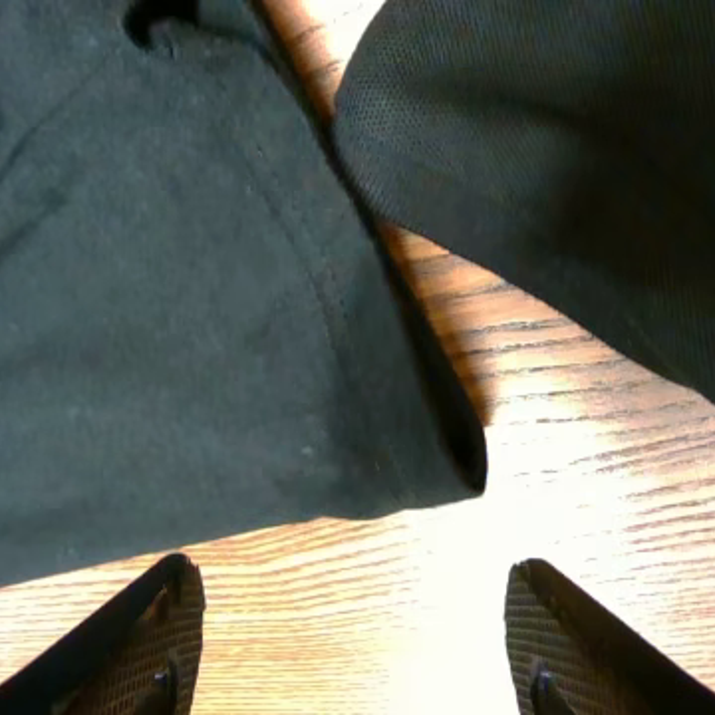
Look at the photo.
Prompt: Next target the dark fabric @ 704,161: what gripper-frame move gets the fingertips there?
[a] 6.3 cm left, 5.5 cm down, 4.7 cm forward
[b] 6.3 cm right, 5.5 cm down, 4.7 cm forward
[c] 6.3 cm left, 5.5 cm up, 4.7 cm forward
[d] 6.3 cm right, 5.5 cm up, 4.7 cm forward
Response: d

